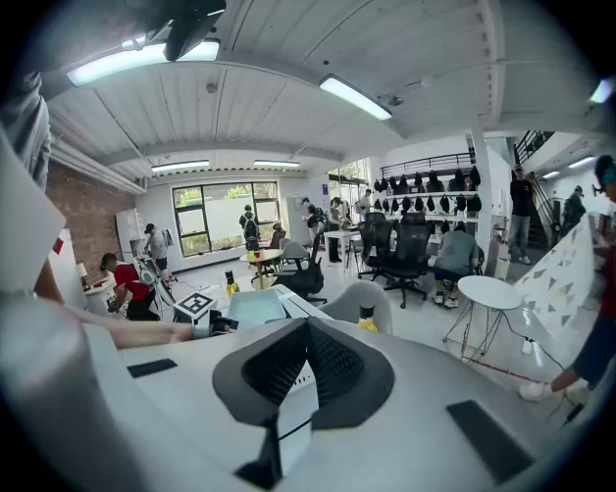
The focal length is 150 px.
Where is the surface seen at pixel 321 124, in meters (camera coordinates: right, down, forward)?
(0.250, -2.265, 2.312)

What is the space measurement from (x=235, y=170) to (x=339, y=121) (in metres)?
3.41

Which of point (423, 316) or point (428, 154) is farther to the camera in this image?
point (428, 154)

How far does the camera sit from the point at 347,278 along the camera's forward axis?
2.62m

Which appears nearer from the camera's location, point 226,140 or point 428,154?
point 226,140

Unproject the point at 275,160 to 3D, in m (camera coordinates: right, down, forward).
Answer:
(-0.934, -2.452, 3.830)

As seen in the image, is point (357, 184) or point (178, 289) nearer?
point (178, 289)

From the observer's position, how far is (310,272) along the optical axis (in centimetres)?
159.2

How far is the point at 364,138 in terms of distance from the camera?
282.9cm

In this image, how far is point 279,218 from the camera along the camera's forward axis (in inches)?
210.57

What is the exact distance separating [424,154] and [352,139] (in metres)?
5.84

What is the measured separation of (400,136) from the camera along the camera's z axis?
7.859 feet

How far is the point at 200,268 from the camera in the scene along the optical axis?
3.99 meters

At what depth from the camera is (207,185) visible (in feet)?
12.95

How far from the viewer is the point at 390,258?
2.08 m

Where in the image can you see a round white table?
[487,288]

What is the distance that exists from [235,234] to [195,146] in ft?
9.98

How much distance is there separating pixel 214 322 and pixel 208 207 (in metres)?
5.06
